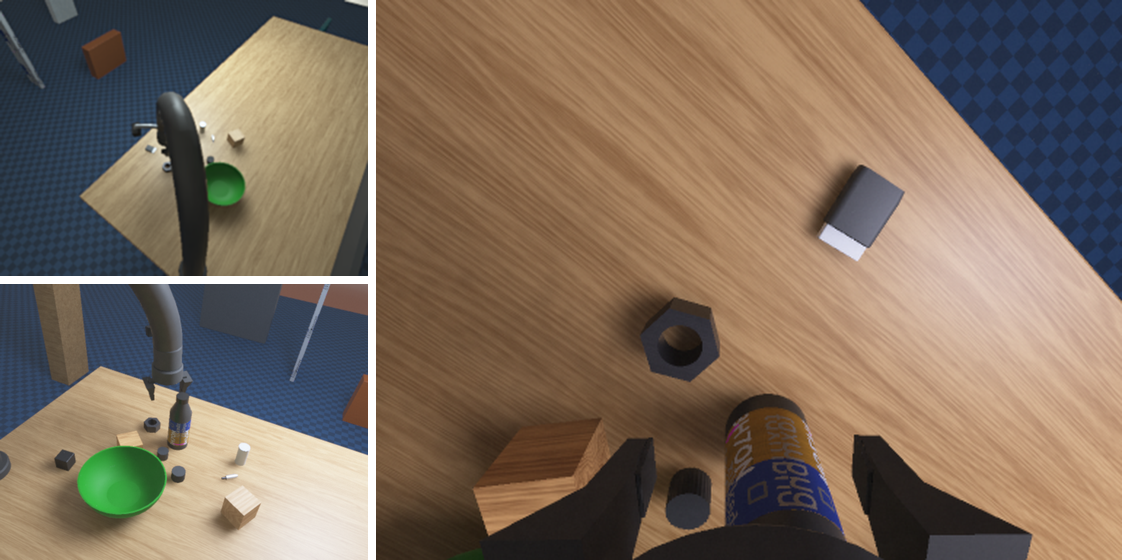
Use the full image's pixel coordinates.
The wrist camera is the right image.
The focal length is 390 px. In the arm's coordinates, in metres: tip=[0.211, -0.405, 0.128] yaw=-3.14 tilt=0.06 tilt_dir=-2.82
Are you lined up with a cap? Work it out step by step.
Cap: at (688, 499)
Spot straight below the gripper: (741, 337)
Offset right in the image ≈ -0.035 m
Offset up in the image ≈ -0.095 m
Image right, in the arm's axes = (cos(yaw), sin(yaw)) = (cos(-3.14), sin(-3.14)) = (-1.000, -0.002)
Image up, in the arm's axes = (-sin(yaw), cos(yaw)) = (0.002, -1.000)
Move = offset right × image right + offset up × image up = -0.035 × (-1.000, -0.002) + (-0.095) × (0.002, -1.000) = (0.035, 0.095) m
Target = tip + move = (0.211, -0.405) + (0.035, 0.095) = (0.246, -0.310) m
Length of the move = √(0.035² + 0.095²) = 0.101 m
Lined up (within 0.02 m)? 0.101 ≥ 0.02, so no
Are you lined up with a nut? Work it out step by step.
Nut: at (672, 356)
Spot straight below the gripper: (741, 337)
Offset right in the image ≈ -0.040 m
Offset up in the image ≈ -0.005 m
Image right, in the arm's axes = (cos(yaw), sin(yaw)) = (cos(-3.14), sin(-3.14)) = (-1.000, -0.002)
Image up, in the arm's axes = (-sin(yaw), cos(yaw)) = (0.002, -1.000)
Move = offset right × image right + offset up × image up = -0.040 × (-1.000, -0.002) + (-0.005) × (0.002, -1.000) = (0.040, 0.005) m
Target = tip + move = (0.211, -0.405) + (0.040, 0.005) = (0.251, -0.400) m
Length of the move = √(0.040² + 0.005²) = 0.040 m
Lined up (within 0.02 m)? 0.040 ≥ 0.02, so no
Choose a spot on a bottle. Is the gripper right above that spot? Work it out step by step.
Bottle: at (776, 469)
Spot straight below the gripper: (741, 337)
Offset right in the image ≈ 0.013 m
Offset up in the image ≈ -0.039 m
Image right, in the arm's axes = (cos(yaw), sin(yaw)) = (cos(-3.14), sin(-3.14)) = (-1.000, -0.002)
Image up, in the arm's axes = (-sin(yaw), cos(yaw)) = (0.002, -1.000)
Move = offset right × image right + offset up × image up = 0.013 × (-1.000, -0.002) + (-0.039) × (0.002, -1.000) = (-0.013, 0.039) m
Target = tip + move = (0.211, -0.405) + (-0.013, 0.039) = (0.198, -0.366) m
Length of the move = √((-0.013)² + 0.039²) = 0.041 m
Lined up (within 0.02 m)? 0.041 ≥ 0.02, so no
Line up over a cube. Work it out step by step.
Cube: at (540, 471)
Spot straight below the gripper: (741, 337)
Offset right in the image ≈ -0.107 m
Offset up in the image ≈ -0.051 m
Image right, in the arm's axes = (cos(yaw), sin(yaw)) = (cos(-3.14), sin(-3.14)) = (-1.000, -0.002)
Image up, in the arm's axes = (-sin(yaw), cos(yaw)) = (0.002, -1.000)
Move = offset right × image right + offset up × image up = -0.107 × (-1.000, -0.002) + (-0.051) × (0.002, -1.000) = (0.107, 0.051) m
Target = tip + move = (0.211, -0.405) + (0.107, 0.051) = (0.318, -0.354) m
Length of the move = √(0.107² + 0.051²) = 0.119 m
Lined up before moving (within 0.02 m)? 0.119 ≥ 0.02, so no
